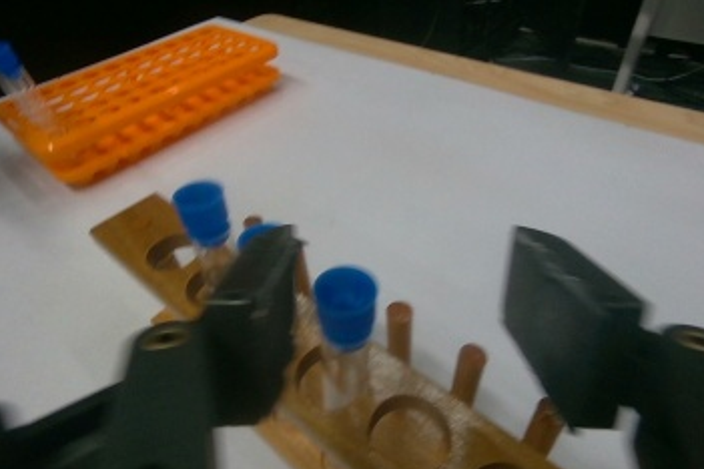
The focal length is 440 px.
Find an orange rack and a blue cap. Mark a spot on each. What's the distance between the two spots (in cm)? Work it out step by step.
Orange rack: at (127, 105), depth ≈ 37.4 cm
Blue cap: at (345, 285), depth ≈ 10.5 cm
Gap in the image plane ≈ 23.3 cm
Depth gap = 37.4 − 10.5 = 26.9 cm
Total distance = √(gap in the image plane² + depth gap²) = √(23.3² + 26.9²) = 35.6 cm
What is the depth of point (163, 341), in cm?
6.7
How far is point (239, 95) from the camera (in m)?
0.438
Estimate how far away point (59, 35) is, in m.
1.027
